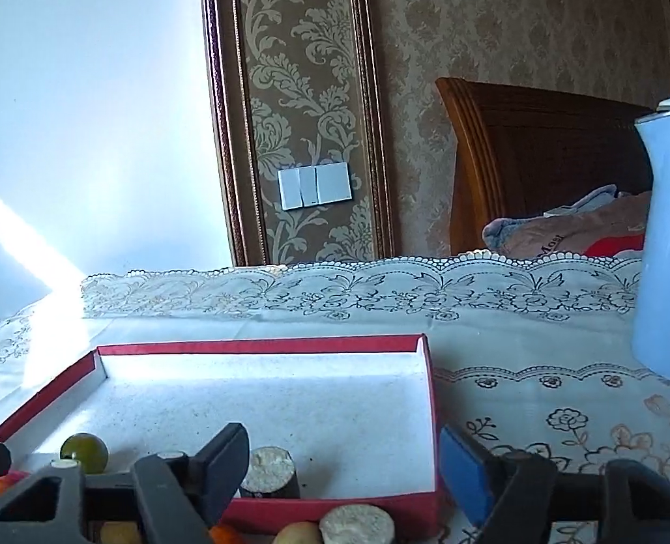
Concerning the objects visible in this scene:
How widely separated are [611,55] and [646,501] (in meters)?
2.213

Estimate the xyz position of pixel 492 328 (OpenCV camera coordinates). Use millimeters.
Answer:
(155, 54, 461)

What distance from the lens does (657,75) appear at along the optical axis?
1.935 meters

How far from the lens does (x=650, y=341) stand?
34.9 cm

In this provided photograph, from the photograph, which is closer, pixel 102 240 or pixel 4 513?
pixel 4 513

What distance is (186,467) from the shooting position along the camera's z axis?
0.088 m

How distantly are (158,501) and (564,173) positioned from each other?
1595 mm

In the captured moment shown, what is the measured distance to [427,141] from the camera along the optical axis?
128.7 centimetres

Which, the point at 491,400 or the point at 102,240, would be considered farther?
the point at 102,240

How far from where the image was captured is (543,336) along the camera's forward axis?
431 mm

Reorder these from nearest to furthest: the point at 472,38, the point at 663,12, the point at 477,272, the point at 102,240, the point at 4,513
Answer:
the point at 4,513 < the point at 477,272 < the point at 102,240 < the point at 472,38 < the point at 663,12

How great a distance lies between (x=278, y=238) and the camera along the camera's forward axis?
1077mm

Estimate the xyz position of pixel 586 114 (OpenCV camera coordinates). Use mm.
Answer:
(909, -594, 1541)

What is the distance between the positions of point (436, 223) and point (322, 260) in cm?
38.9

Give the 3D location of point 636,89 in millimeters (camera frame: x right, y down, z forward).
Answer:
(1386, -883, 1834)

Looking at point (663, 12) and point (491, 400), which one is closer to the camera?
point (491, 400)

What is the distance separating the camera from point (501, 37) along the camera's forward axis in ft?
4.486

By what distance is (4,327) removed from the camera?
0.638 metres

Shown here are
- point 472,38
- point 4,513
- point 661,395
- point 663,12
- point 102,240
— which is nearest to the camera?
point 4,513

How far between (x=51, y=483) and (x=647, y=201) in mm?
1789

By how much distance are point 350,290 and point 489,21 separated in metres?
1.184

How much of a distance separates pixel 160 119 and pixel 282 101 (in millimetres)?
268

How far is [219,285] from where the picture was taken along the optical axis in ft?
2.350
